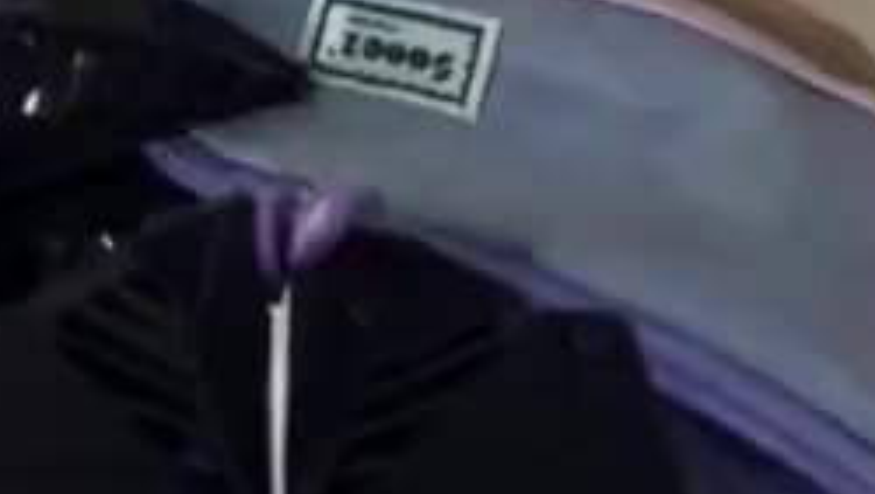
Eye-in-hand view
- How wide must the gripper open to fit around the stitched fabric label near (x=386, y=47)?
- About 0.8 inches, judging by the image.
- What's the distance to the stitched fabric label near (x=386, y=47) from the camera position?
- Its depth is about 10.0 inches.
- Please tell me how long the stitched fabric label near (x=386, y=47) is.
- It's about 1.5 inches long.
